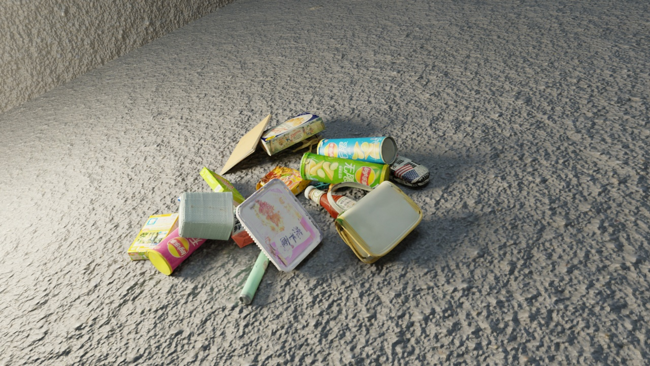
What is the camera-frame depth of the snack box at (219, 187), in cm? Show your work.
Edge pixels: (200, 171), (243, 201)
Real size across the line of sight ≈ 13.8 cm
Size in pixels = √((243 − 200)² + (201 − 171)²) = 52 px
Focal length ≈ 470 px
Distance = focal length × real size ÷ size in pixels = 470 × 13.8 ÷ 52 = 124.7 cm
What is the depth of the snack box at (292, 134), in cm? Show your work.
Edge pixels: (261, 145), (321, 117)
Real size across the line of sight ≈ 19.6 cm
Size in pixels = √((321 − 261)² + (145 − 117)²) = 66 px
Distance = focal length × real size ÷ size in pixels = 470 × 19.6 ÷ 66 = 139.6 cm
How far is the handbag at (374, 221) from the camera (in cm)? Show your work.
Edge pixels: (333, 185), (390, 251)
Real size across the line of sight ≈ 18.2 cm
Size in pixels = √((390 − 333)² + (251 − 185)²) = 87 px
Distance = focal length × real size ÷ size in pixels = 470 × 18.2 ÷ 87 = 98.3 cm
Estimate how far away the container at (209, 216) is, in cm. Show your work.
Edge pixels: (178, 216), (234, 216)
Real size across the line of sight ≈ 12.5 cm
Size in pixels = 234 − 178 = 56 px
Distance = focal length × real size ÷ size in pixels = 470 × 12.5 ÷ 56 = 104.9 cm
